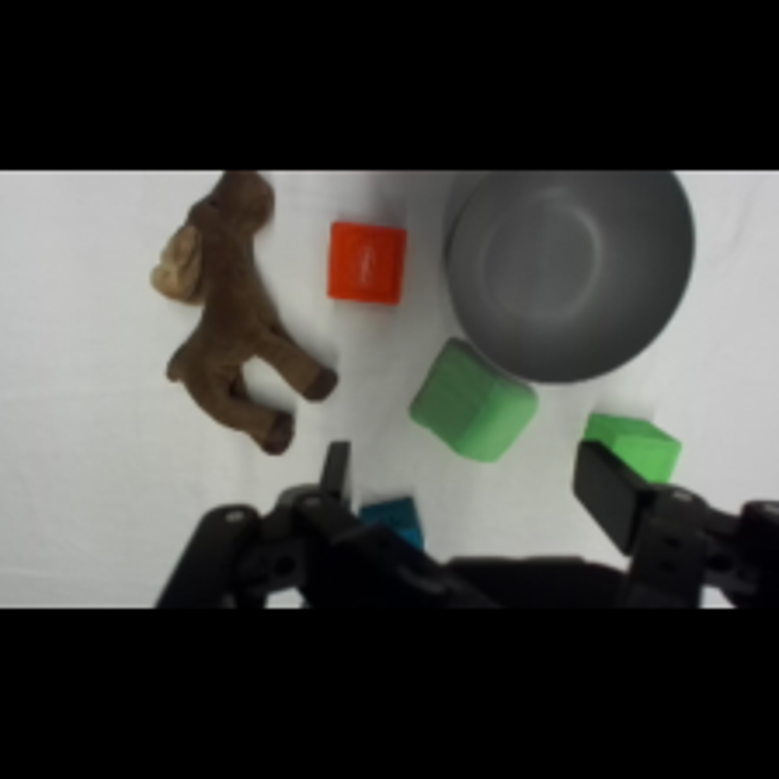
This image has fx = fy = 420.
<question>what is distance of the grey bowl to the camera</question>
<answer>0.357m.</answer>
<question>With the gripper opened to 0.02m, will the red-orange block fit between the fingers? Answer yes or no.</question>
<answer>No.</answer>
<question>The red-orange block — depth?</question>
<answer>0.313m.</answer>
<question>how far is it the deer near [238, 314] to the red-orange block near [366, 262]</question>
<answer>0.106m.</answer>
